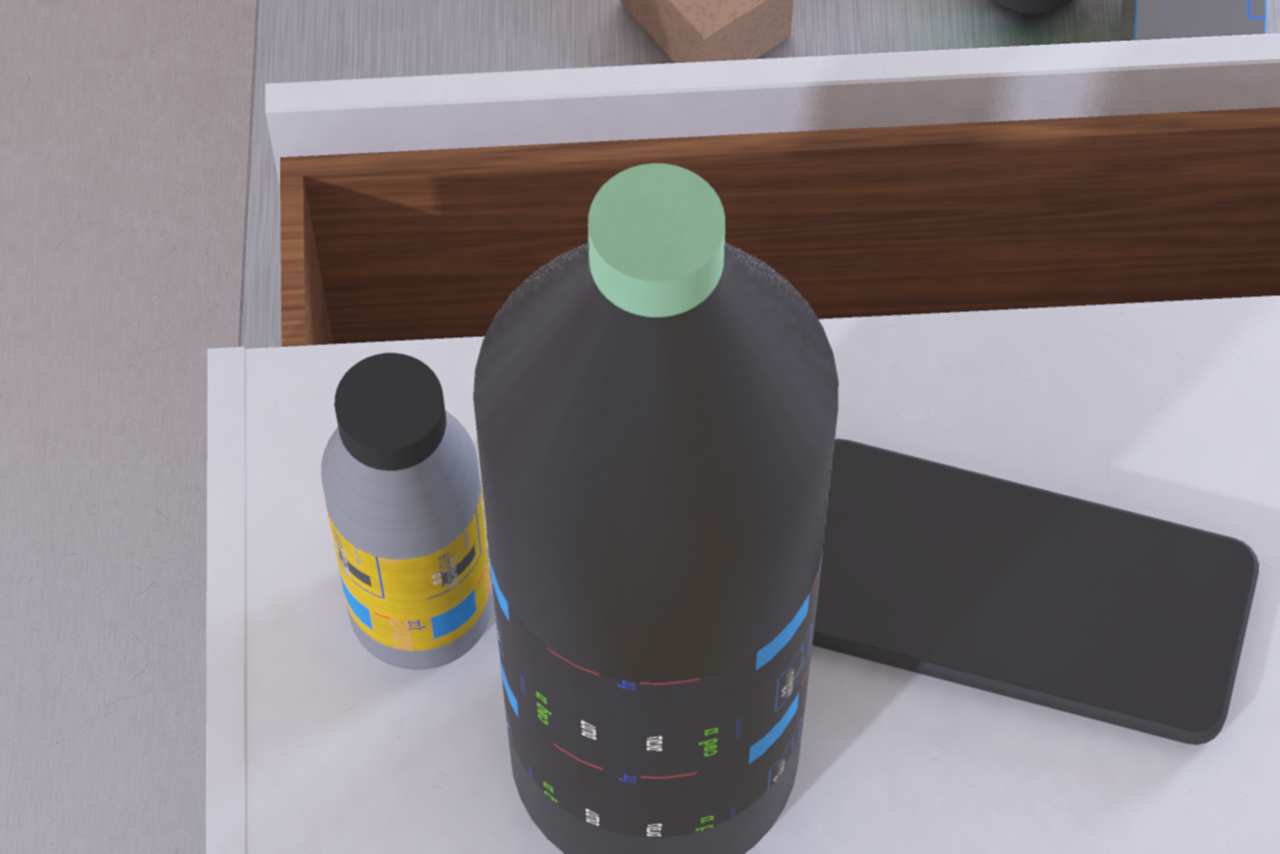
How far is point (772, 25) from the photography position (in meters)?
1.704

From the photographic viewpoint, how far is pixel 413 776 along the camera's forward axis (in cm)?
98.3

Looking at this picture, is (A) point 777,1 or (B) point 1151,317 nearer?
(B) point 1151,317

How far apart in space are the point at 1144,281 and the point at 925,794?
1.050 ft

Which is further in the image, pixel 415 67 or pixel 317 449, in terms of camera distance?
pixel 415 67

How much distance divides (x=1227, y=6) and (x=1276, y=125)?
1.719ft

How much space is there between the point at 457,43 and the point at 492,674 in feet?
2.564

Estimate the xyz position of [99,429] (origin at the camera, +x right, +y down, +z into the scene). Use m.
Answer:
(-0.407, 0.002, 2.447)

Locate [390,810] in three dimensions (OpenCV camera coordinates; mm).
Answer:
(-75, 115, 978)

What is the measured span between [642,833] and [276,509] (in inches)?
6.87

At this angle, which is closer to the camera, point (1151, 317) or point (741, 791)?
point (741, 791)

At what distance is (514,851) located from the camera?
972 mm

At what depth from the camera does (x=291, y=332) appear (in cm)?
110.2

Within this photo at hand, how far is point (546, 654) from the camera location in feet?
2.753

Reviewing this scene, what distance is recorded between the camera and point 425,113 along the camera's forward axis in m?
1.115

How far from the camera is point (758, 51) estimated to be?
1716 mm

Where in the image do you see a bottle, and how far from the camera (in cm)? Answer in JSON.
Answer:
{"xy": [406, 515], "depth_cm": 90.9}

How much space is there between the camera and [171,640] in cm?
236.8
